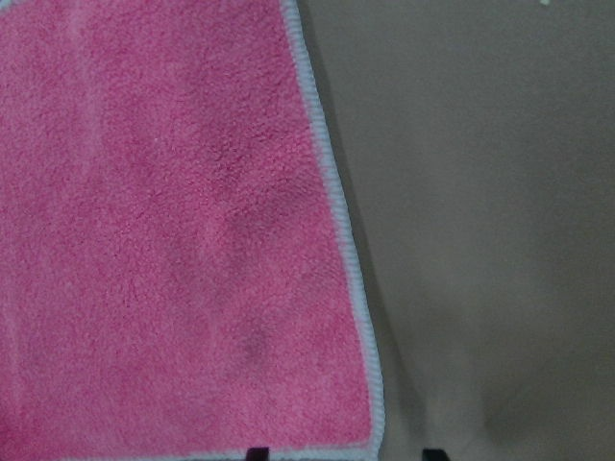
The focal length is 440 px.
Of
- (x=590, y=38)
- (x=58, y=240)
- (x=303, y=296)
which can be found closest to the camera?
(x=590, y=38)

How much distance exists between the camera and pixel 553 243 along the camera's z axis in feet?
0.476

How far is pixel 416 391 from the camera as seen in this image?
166mm

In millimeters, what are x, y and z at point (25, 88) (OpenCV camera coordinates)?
(-144, -72, 225)

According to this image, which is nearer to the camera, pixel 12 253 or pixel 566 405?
pixel 566 405

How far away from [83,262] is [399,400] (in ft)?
0.529

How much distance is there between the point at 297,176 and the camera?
172 millimetres

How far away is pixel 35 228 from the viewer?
22.9 centimetres

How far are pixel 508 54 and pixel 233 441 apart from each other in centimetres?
18.7

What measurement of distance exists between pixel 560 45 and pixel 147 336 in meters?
0.200

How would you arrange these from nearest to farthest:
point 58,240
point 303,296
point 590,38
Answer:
point 590,38 < point 303,296 < point 58,240

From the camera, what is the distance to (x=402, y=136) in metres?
0.160

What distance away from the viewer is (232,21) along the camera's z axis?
178mm

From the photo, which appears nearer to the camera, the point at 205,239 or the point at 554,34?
the point at 554,34

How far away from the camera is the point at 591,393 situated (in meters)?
0.145

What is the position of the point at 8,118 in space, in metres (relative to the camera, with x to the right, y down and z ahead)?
(-0.157, -0.058, 0.232)

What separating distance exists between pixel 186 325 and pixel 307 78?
11.8 cm

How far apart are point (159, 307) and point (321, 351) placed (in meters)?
0.080

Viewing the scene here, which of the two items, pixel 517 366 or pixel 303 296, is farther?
pixel 303 296

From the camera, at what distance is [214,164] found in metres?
0.187

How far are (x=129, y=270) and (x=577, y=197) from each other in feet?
0.606

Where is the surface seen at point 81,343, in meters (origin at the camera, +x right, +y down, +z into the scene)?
(-0.114, 0.058, 0.223)

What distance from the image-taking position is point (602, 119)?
0.137 m
